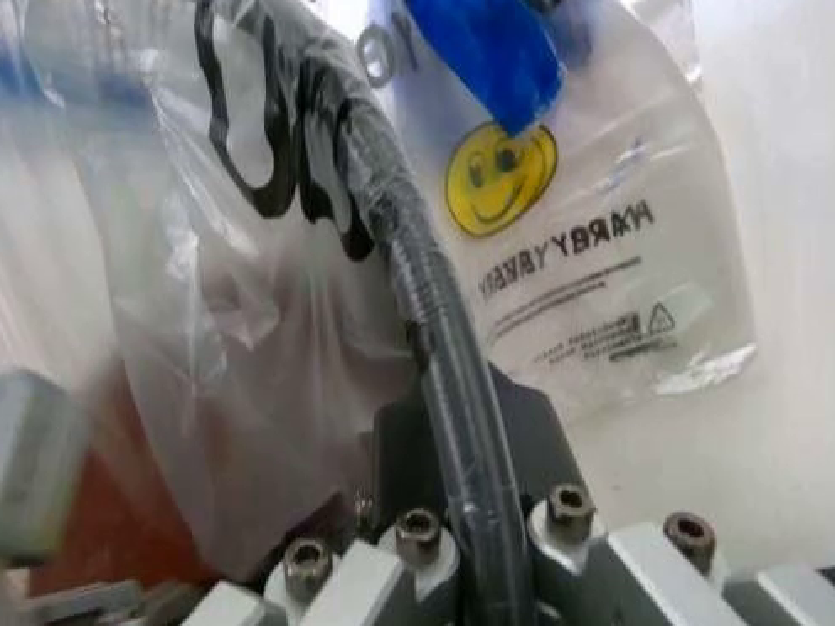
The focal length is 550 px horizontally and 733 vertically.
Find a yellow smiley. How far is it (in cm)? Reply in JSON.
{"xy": [500, 172], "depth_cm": 40.5}
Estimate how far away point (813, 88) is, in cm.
34.4
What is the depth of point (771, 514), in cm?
42.4
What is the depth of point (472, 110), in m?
0.381
